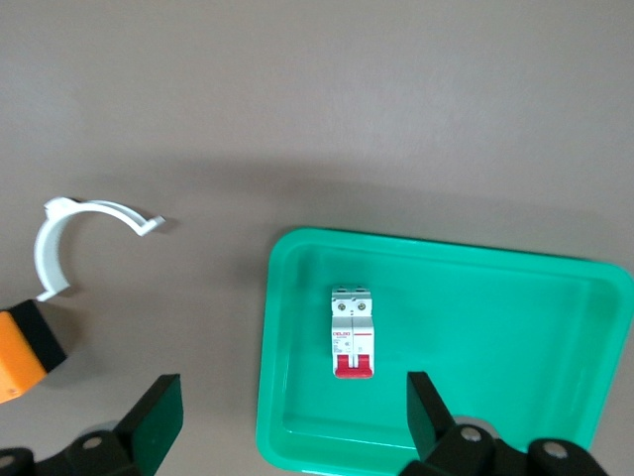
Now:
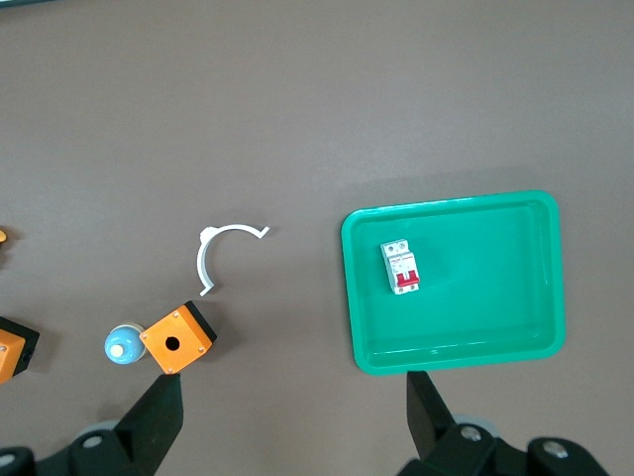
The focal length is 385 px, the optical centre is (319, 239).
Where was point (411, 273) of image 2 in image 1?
[362, 358]
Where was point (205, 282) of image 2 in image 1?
[47, 281]
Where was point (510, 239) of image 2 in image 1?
[539, 323]
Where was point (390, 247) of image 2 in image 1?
[342, 304]
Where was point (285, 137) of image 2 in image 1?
[212, 72]
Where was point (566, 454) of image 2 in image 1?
on the gripper
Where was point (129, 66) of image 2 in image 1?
out of view
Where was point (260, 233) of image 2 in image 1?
[142, 227]
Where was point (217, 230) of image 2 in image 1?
[75, 206]
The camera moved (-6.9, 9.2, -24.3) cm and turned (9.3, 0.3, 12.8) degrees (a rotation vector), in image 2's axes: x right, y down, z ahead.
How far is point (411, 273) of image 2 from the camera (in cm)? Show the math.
Match in image 1: (362, 358)
Lens distortion: small
Without the rotation = (362, 358) rotated by (-9.3, -0.3, -12.8) degrees = (397, 417)
Shift in y = 417 - 273 = 144 px
Pixels from centre = 417 - 239 = 178 px
Depth = (focal length × move down - pixels from centre × move ahead) / shift = (385 × 9.2 - 178 × (-24.3)) / 144 = (3542 - (-4325.4)) / 144 = 7867.4 / 144 = 54.6 cm
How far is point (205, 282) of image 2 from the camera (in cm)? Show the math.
Match in image 1: (47, 281)
Lens distortion: small
Without the rotation = (47, 281) rotated by (-9.3, -0.3, -12.8) degrees = (56, 409)
Shift in x = 56 - 205 = -149 px
Pixels from centre = 56 - 319 = -263 px
Depth = (focal length × move right - pixels from centre × move ahead) / shift = (385 × (-6.9) - (-263) × (-24.3)) / (-149) = (-2656.5 - 6390.9) / (-149) = -9047.4 / (-149) = 60.7 cm
